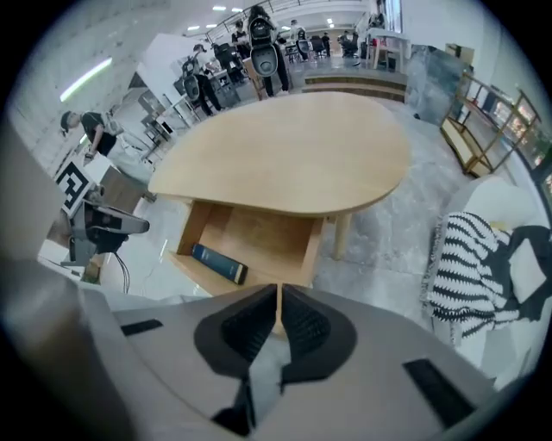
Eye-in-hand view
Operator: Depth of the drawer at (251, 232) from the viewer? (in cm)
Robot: Around 30.8 cm
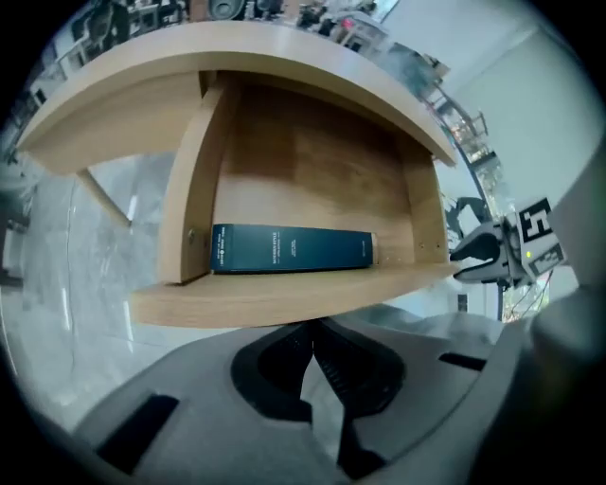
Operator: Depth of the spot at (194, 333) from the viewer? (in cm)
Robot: Around 32.4 cm
